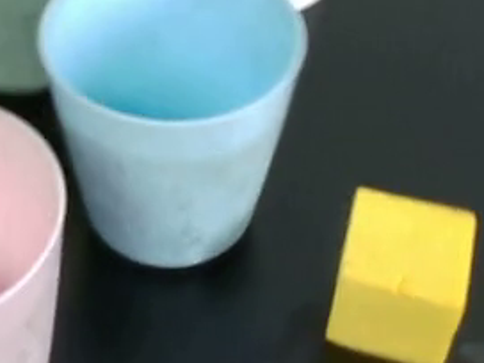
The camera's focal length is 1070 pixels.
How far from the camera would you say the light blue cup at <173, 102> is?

38.6 centimetres

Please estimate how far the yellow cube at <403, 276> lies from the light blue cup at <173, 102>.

10.8 centimetres

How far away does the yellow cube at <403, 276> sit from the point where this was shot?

31.4 centimetres

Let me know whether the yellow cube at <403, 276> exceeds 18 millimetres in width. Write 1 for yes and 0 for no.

1

